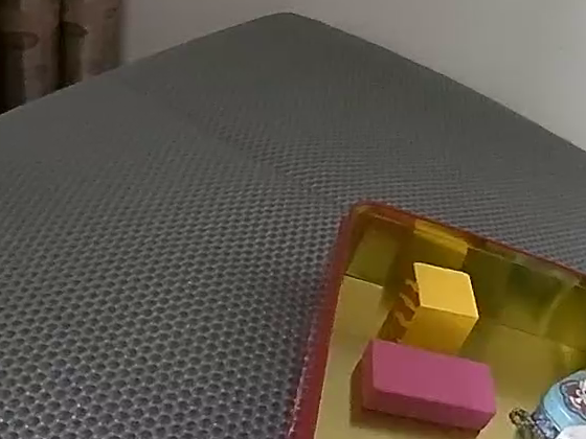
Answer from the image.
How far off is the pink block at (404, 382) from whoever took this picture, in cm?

27.3 centimeters or so.

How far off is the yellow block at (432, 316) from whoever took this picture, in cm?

29.2 centimeters or so.

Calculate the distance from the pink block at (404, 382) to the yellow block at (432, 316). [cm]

It's about 3.9 centimeters.

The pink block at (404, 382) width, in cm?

Looks like 3.2 centimeters.

